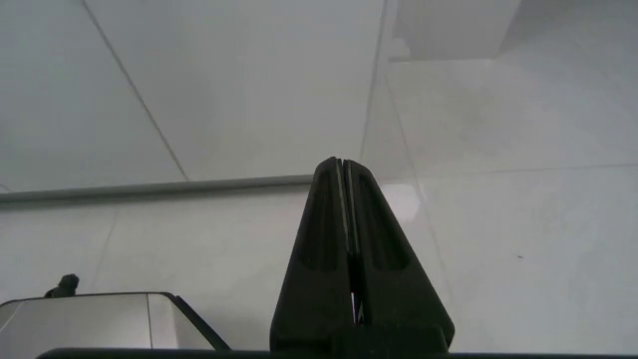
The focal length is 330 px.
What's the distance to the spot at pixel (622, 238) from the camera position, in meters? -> The estimated depth of the spot at pixel (622, 238) from the camera is 0.750 meters.
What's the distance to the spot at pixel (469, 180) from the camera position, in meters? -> The estimated depth of the spot at pixel (469, 180) from the camera is 0.841 meters.
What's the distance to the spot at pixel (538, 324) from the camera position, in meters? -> The estimated depth of the spot at pixel (538, 324) from the camera is 0.653 meters.
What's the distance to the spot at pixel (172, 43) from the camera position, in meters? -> The estimated depth of the spot at pixel (172, 43) from the camera is 0.465 meters.
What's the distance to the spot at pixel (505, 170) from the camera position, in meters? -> The estimated depth of the spot at pixel (505, 170) from the camera is 0.860 meters.
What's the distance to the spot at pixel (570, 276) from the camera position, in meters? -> The estimated depth of the spot at pixel (570, 276) from the camera is 0.704 meters.
